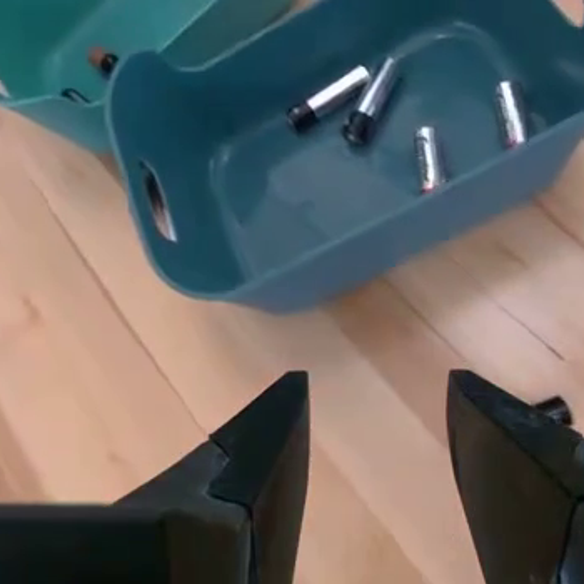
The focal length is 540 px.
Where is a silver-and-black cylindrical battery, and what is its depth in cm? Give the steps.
Position in the image: (309, 110)
Endpoints: (291, 124), (367, 73)
Size in the image = √((367 − 291)² + (124 − 73)²) = 92 px
Actual size ≈ 5.0 cm
Distance from the camera = focal length × actual size ÷ size in the image = 540 × 5.0 ÷ 92 = 29.3 cm
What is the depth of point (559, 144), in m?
0.201
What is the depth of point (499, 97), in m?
0.269
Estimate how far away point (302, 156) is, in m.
0.303
